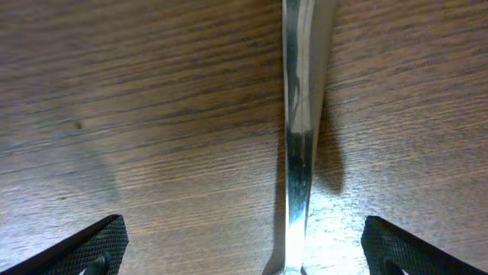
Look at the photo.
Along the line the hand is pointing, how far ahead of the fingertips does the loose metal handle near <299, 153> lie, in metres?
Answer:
about 0.017 metres
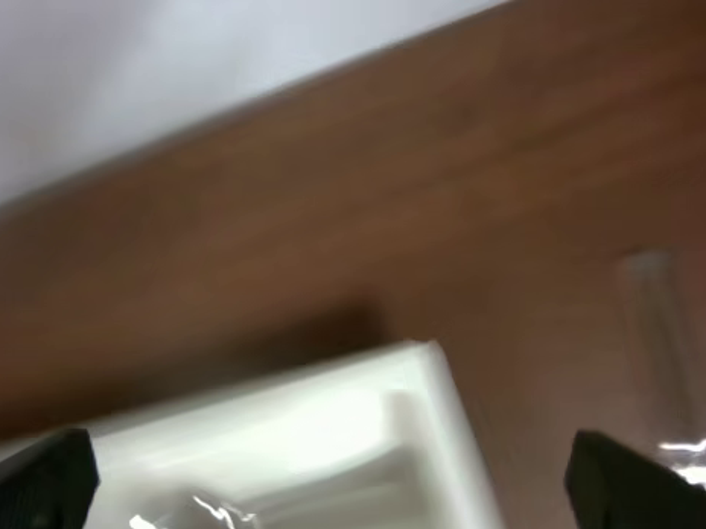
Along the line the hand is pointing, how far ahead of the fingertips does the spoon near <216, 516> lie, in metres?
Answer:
about 0.164 metres
